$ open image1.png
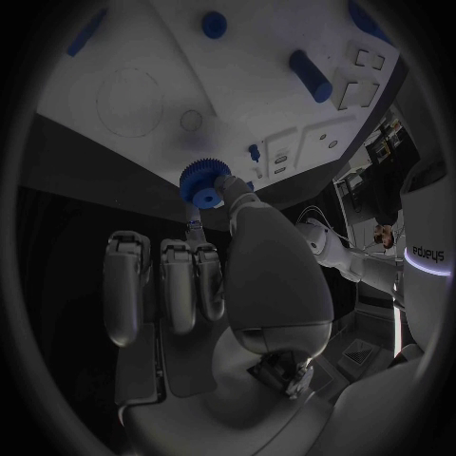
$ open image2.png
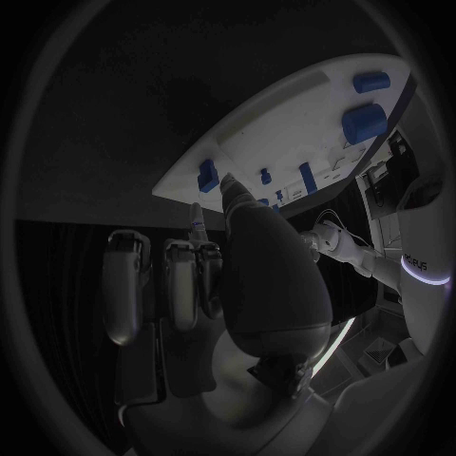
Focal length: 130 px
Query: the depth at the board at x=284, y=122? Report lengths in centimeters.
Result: 9.4
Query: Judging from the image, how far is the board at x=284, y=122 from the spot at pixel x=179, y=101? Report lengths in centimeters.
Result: 9.0
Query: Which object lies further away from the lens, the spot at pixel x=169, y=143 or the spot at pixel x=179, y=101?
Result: spot at pixel x=169, y=143
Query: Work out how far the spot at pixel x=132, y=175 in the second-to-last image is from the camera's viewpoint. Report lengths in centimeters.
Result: 15.4
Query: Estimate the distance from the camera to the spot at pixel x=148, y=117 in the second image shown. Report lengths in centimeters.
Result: 8.0
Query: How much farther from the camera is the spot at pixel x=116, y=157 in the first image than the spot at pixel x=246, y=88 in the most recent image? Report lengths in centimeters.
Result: 3.7
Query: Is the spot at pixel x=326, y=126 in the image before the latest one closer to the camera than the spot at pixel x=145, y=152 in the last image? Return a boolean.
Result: False
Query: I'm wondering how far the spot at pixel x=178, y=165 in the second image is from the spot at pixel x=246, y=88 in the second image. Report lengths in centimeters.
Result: 9.4
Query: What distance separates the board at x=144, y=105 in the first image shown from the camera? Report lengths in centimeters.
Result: 8.1
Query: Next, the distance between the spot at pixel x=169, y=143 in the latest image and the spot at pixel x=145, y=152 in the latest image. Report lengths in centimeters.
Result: 2.7
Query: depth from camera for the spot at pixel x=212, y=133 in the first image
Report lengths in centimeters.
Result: 13.7
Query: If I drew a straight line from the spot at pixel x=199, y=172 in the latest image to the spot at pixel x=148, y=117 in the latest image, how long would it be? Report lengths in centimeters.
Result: 8.3
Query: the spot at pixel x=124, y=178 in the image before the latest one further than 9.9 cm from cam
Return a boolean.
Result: True
